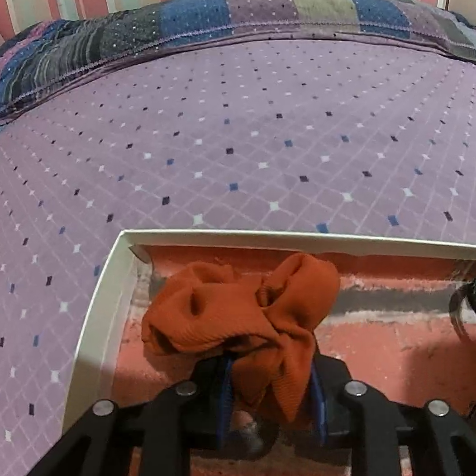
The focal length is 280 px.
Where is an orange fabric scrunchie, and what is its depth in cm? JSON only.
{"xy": [240, 314], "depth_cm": 8.8}
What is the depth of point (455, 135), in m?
0.25
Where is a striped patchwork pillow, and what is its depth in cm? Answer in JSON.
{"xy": [176, 34], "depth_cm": 45.6}
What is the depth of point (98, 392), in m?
0.11
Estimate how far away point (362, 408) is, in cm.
6.5
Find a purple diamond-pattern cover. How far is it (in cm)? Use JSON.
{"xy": [267, 146], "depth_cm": 23.0}
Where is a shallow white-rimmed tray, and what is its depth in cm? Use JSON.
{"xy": [100, 309], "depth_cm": 12.3}
